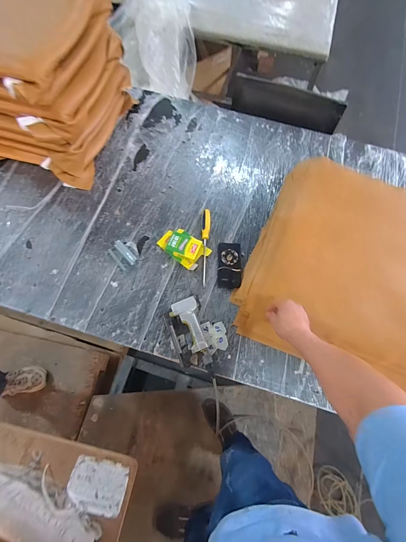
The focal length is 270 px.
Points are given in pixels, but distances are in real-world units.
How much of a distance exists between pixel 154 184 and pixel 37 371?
105.2cm

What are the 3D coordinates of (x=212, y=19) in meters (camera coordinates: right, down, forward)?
(0.061, -1.543, 1.639)

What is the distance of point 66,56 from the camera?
75.9cm

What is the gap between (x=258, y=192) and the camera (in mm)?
1037

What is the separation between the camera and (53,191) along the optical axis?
3.318ft

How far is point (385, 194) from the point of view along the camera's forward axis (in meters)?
0.863

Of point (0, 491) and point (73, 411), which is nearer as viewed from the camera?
point (0, 491)

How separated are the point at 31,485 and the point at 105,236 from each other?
2.307ft

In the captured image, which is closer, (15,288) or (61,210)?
(15,288)

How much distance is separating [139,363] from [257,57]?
257.4 centimetres

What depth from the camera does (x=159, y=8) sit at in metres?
1.449

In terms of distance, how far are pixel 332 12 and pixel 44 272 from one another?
228.1 centimetres

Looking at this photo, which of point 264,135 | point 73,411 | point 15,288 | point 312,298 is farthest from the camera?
point 73,411

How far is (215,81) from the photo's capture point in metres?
2.010

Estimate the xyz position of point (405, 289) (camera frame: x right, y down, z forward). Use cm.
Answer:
(61.6, 5.7, 81.3)

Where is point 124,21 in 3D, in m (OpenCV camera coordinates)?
(-0.467, -1.479, 1.586)

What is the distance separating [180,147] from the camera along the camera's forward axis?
1.097m

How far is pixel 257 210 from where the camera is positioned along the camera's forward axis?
101.4 centimetres

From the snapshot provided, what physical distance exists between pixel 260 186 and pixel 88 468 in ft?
3.248

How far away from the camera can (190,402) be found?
1.219 metres

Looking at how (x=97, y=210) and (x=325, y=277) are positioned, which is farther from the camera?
(x=97, y=210)

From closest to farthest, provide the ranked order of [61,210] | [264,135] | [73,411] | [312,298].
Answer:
[312,298]
[61,210]
[264,135]
[73,411]

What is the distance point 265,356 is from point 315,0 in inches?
89.25
